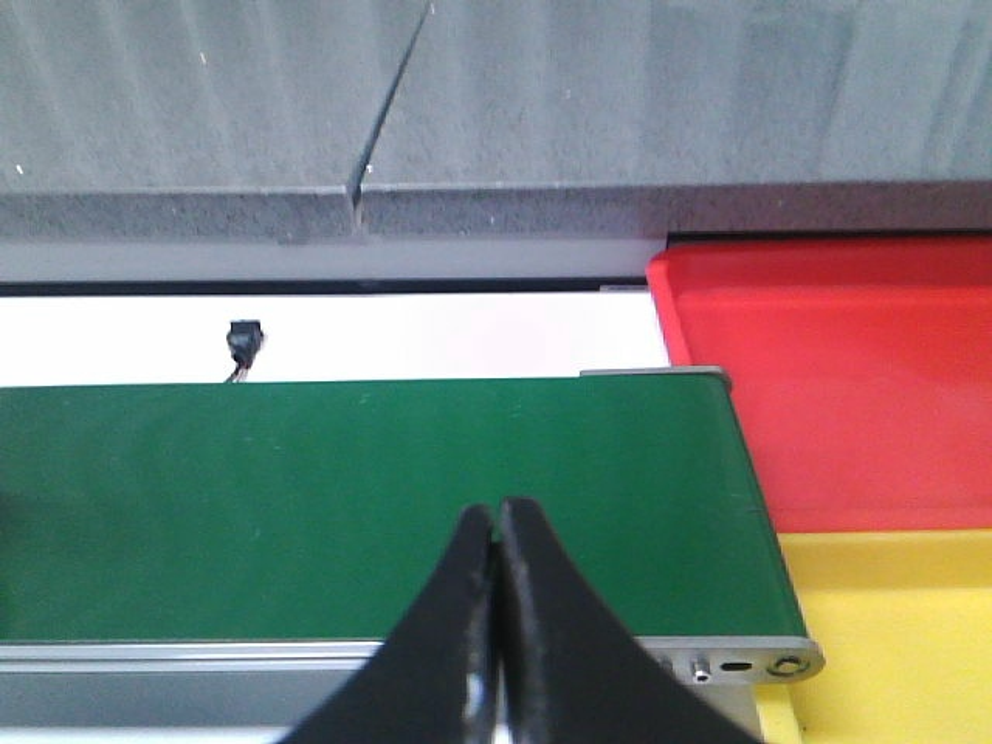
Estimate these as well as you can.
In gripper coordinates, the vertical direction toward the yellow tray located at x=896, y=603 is down.
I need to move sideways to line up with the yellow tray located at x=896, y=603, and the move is 19.2 centimetres to the right.
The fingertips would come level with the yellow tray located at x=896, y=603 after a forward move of 21.1 centimetres.
